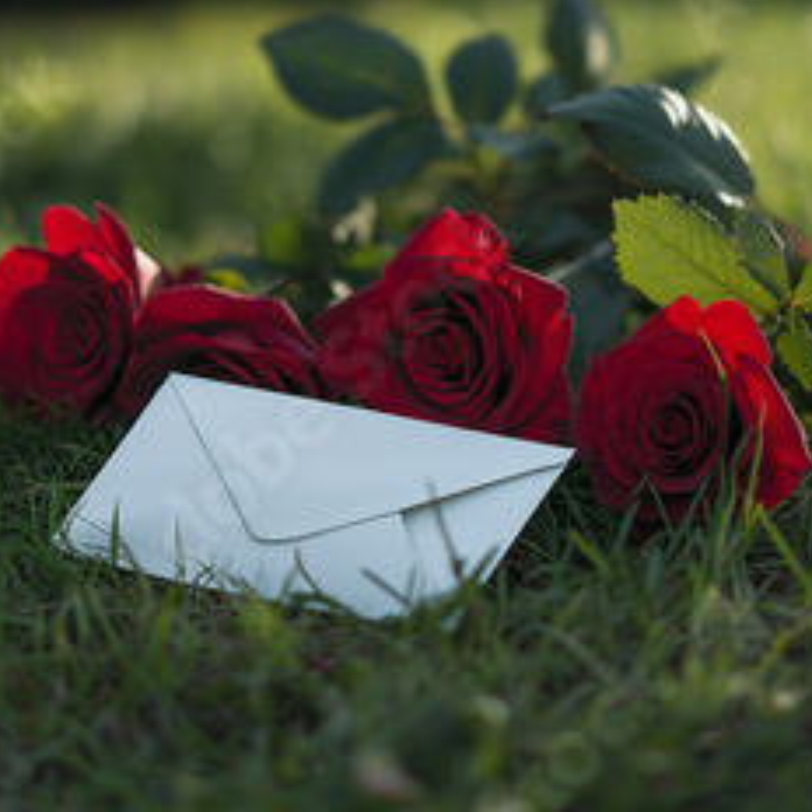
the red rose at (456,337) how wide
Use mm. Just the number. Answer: 70
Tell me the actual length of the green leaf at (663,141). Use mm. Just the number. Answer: 64
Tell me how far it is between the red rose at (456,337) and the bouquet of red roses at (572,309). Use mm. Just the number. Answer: 83
